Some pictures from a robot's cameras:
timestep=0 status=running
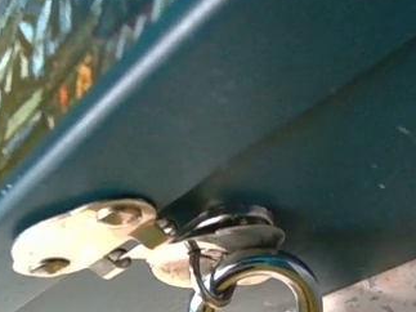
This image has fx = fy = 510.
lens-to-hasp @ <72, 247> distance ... 6.3 centimeters
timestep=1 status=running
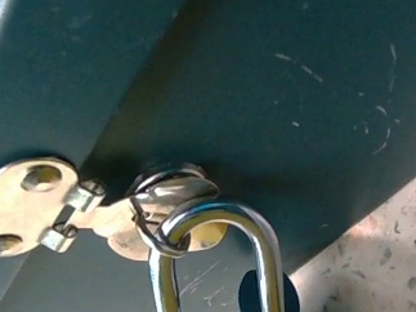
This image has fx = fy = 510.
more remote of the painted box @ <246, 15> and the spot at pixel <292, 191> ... the spot at pixel <292, 191>
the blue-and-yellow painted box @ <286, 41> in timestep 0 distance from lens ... 4.2 centimeters
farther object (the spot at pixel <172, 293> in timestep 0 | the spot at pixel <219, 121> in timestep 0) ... the spot at pixel <172, 293> in timestep 0
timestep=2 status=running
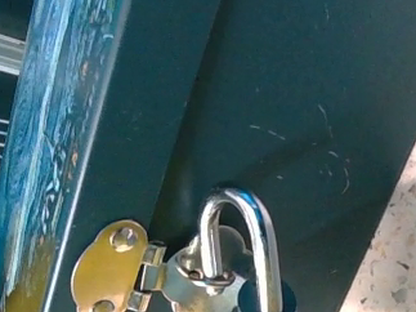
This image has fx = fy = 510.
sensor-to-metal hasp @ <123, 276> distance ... 9.5 centimeters
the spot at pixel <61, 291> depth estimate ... 9.3 centimeters
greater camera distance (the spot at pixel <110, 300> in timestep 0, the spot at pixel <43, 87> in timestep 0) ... the spot at pixel <110, 300> in timestep 0
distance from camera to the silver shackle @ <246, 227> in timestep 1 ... 7.9 centimeters
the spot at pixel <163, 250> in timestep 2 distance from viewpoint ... 9.5 centimeters
